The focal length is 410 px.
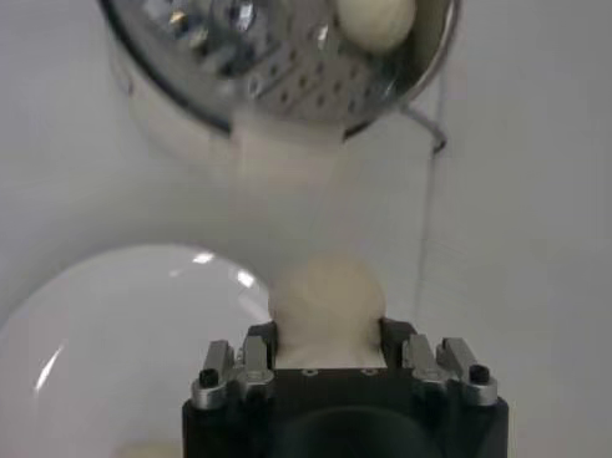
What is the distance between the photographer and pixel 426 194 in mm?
585

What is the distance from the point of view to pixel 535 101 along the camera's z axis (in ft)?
2.22

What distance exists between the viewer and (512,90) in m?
0.66

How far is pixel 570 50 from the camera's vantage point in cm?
71.6

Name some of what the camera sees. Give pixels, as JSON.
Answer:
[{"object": "bun", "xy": [327, 299]}]

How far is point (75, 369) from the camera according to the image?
15.49 inches

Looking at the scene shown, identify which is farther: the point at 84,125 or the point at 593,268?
the point at 593,268

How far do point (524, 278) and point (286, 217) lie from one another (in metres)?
0.40

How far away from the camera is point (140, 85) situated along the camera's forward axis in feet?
1.22

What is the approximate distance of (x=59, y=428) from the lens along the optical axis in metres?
0.38

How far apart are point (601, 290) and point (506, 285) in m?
0.23

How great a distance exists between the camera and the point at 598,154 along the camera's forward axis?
0.73 metres

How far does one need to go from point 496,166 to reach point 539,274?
0.19 metres

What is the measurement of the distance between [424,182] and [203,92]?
36.3 cm

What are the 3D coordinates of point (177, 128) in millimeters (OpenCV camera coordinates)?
(-124, -97, 399)

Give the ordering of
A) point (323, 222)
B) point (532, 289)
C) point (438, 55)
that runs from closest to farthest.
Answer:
point (438, 55) → point (323, 222) → point (532, 289)

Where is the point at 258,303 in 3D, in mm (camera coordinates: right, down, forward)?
(-53, 83, 458)

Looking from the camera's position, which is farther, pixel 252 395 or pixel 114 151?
pixel 114 151
